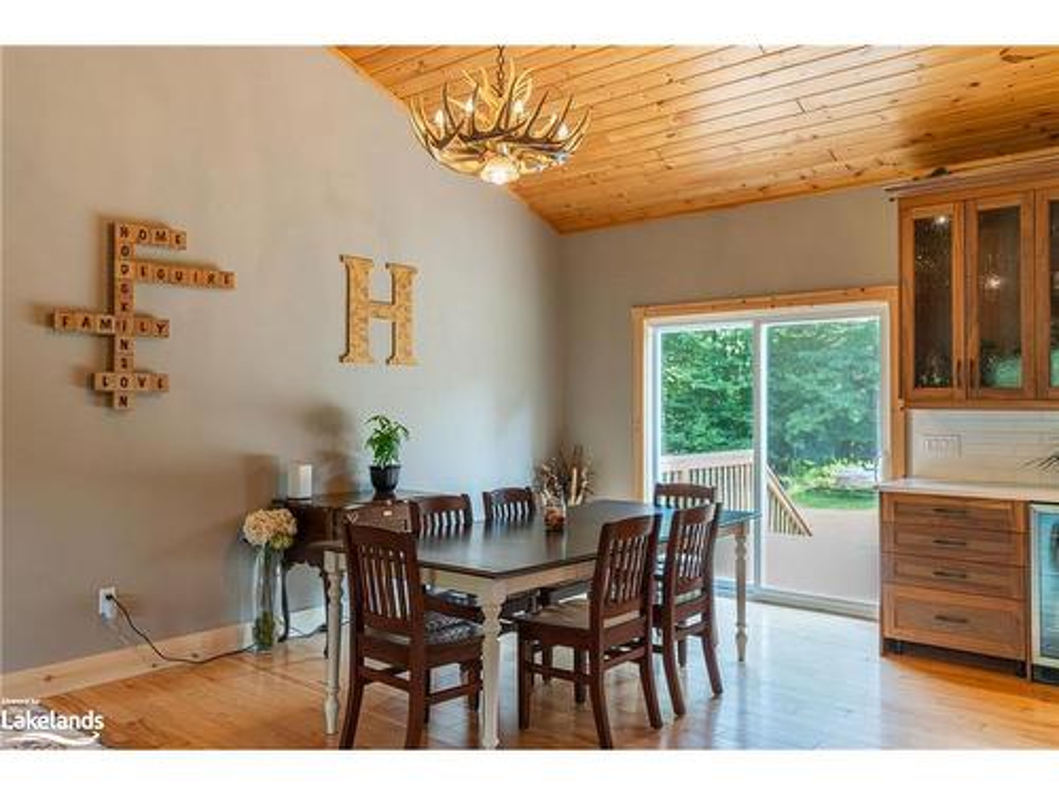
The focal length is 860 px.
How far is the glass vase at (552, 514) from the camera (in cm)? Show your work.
Opposite edges: (548, 491), (551, 532)
Real span: about 18.6 cm
Span in the image = sqrt((551 - 548)^2 + (532 - 491)^2) = 41 px
Distance = focal length * real span / span in the image = 860 * 18.6 / 41 = 390.1 cm
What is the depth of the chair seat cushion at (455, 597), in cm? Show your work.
Opposite edges: (425, 589), (478, 603)
Real span: about 25.9 cm
Span in the image = sqrt((478 - 425)^2 + (603 - 589)^2) = 55 px
Distance = focal length * real span / span in the image = 860 * 25.9 / 55 = 405.0 cm
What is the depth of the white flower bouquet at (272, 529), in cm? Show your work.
Opposite edges: (241, 529), (296, 529)
Real span: about 29.3 cm
Span in the image = 296 - 241 = 55 px
Distance = focal length * real span / span in the image = 860 * 29.3 / 55 = 458.1 cm
